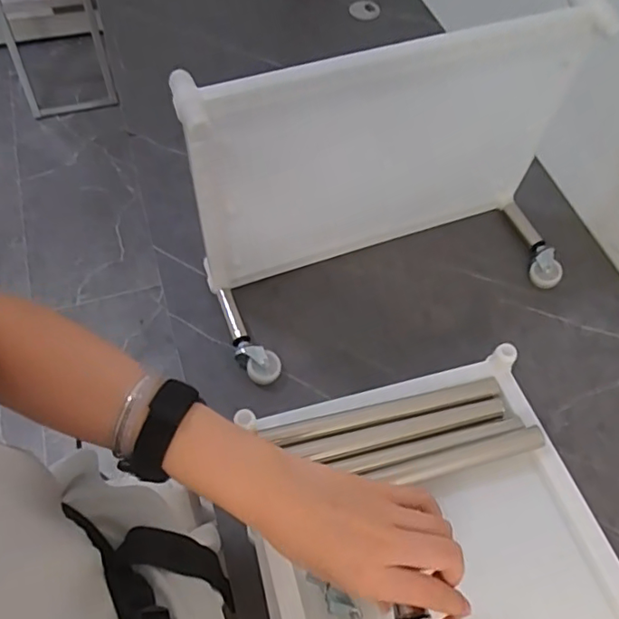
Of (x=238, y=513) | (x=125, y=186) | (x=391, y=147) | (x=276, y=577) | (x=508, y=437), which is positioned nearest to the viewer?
(x=238, y=513)

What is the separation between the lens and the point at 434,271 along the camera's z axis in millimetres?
744

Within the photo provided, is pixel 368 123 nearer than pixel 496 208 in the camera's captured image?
Yes

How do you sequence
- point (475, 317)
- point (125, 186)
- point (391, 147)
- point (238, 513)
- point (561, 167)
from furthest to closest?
point (125, 186)
point (561, 167)
point (475, 317)
point (391, 147)
point (238, 513)

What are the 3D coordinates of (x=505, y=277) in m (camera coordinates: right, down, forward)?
(0.263, -0.043, 0.740)

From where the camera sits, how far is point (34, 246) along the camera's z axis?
157.2 cm

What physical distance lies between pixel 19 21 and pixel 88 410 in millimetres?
1959

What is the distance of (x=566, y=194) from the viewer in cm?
80.0

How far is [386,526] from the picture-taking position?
327 millimetres

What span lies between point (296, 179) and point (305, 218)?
6.7 cm

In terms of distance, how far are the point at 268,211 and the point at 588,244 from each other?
0.452m

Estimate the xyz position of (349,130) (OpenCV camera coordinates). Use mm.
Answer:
(41, -181, 553)

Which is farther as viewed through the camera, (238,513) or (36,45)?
(36,45)

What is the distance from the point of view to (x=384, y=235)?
740mm

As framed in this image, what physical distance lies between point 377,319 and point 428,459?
23.0cm

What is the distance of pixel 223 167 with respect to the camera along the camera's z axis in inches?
20.44

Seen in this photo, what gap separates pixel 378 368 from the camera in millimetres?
685

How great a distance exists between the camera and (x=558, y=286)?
73.3 centimetres

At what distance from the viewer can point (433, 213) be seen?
0.739 meters

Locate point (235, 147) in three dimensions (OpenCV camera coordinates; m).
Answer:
(-0.069, -0.150, 0.504)

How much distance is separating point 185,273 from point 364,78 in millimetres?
341

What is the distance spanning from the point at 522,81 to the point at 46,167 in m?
1.493

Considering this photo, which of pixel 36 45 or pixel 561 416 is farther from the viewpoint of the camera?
pixel 36 45
